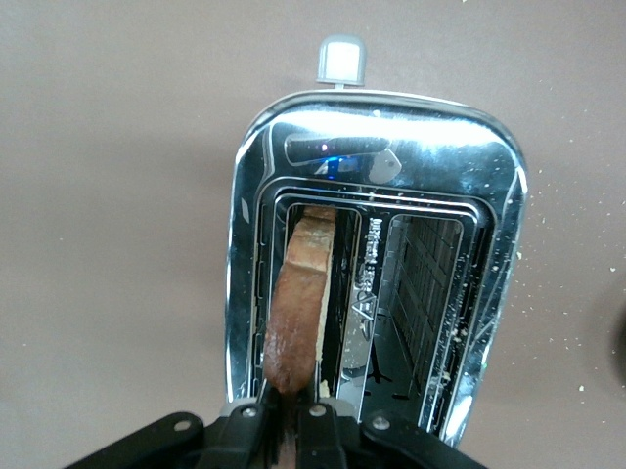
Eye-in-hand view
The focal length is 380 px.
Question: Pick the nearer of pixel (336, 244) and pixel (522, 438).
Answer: Pixel (336, 244).

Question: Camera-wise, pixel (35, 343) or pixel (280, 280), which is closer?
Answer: Pixel (280, 280).

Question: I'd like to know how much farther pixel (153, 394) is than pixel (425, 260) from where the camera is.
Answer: 8.0 inches.

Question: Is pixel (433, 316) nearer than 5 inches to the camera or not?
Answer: No.

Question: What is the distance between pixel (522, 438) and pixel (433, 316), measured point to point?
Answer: 14.0 inches.

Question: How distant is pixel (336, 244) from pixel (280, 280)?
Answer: 2.7 inches.

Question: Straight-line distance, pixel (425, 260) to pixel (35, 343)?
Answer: 17.7 inches.

